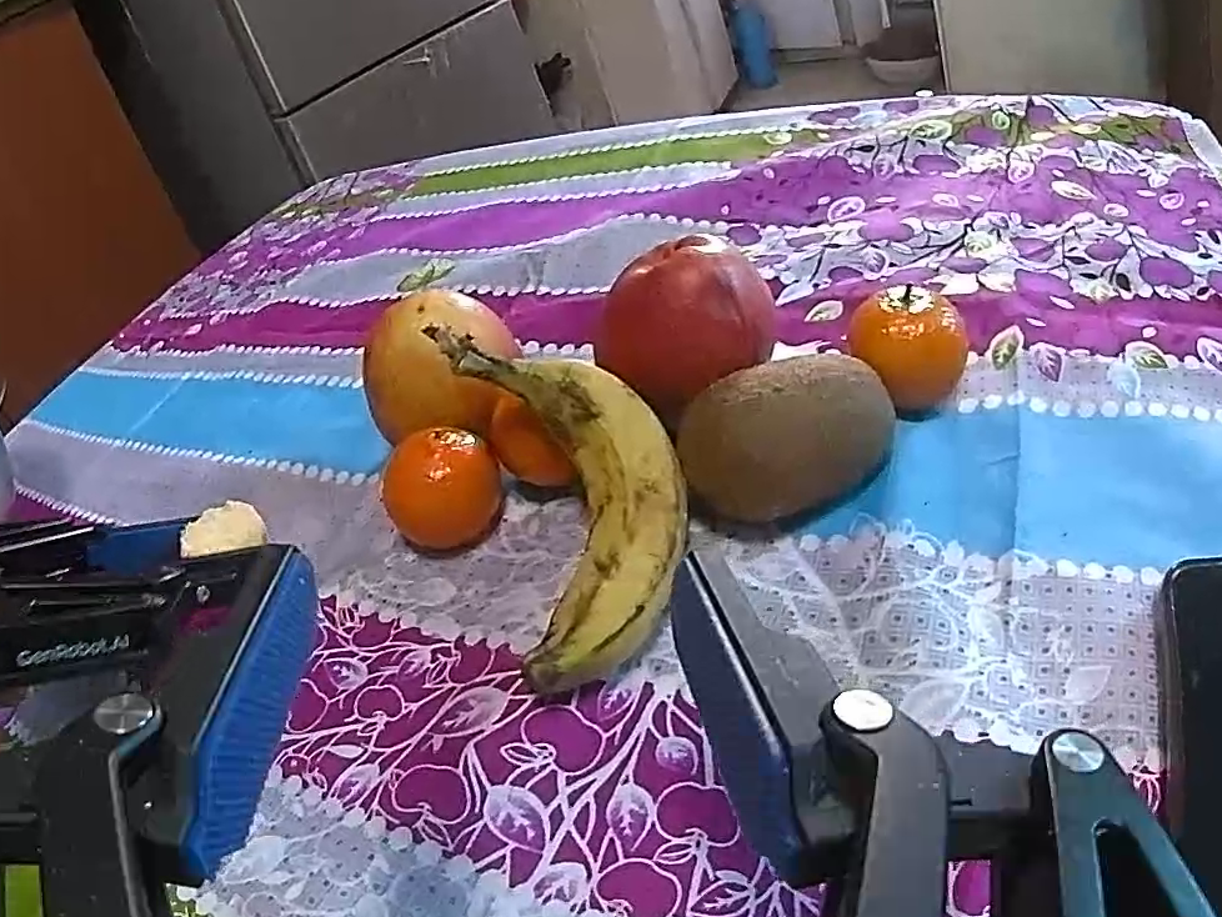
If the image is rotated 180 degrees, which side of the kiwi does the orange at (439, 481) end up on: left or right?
right
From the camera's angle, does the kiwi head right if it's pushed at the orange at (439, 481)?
no
